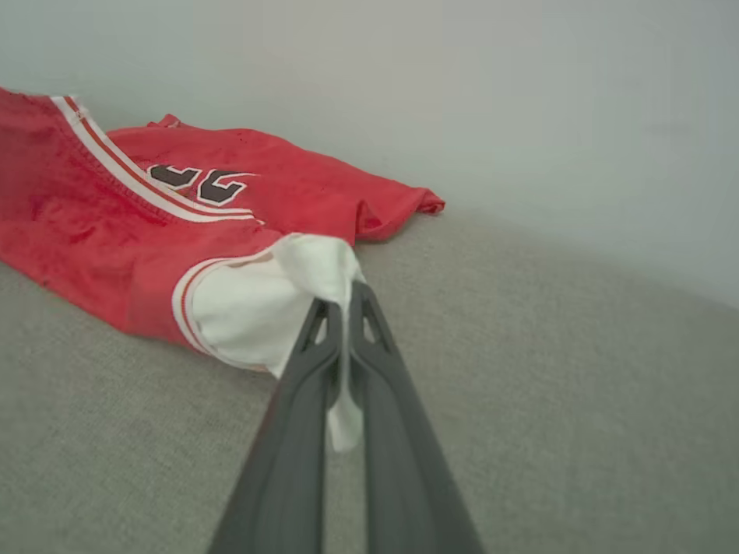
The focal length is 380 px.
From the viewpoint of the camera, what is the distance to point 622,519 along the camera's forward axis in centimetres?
18.3

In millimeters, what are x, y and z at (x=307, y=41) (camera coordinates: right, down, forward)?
(-72, -273, 429)

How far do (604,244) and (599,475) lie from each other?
0.327 meters

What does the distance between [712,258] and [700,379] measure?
240 mm

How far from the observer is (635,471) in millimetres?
200

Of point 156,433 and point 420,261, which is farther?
point 420,261

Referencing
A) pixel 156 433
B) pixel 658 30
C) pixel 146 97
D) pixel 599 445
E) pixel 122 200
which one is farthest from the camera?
pixel 146 97

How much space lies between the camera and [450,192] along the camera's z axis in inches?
19.01

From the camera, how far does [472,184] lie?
1.528 ft

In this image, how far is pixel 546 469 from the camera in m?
0.194

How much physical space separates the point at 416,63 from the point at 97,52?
517mm

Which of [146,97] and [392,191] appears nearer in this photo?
[392,191]

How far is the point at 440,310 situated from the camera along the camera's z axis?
0.256 m

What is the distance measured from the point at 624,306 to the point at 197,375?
294 mm

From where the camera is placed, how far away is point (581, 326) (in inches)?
10.45

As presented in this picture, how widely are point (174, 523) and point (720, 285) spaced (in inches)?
21.59

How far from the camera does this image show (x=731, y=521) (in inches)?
7.46

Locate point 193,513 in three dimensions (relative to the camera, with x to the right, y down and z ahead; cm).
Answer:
(-7.6, 10.3, 15.8)

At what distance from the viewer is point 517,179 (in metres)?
0.443

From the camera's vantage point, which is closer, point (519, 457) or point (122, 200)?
point (519, 457)

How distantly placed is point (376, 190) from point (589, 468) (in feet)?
0.786

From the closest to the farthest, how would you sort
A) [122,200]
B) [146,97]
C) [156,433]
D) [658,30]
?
[156,433] → [122,200] → [658,30] → [146,97]

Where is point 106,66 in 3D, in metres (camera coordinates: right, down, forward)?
(-0.422, -0.339, 0.564)
